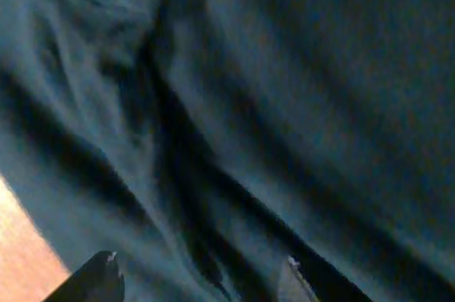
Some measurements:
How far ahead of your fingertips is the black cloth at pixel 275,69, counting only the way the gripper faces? roughly 3.7 cm
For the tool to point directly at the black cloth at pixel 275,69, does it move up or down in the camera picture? up
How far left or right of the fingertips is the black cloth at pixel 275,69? right by 2.0 cm
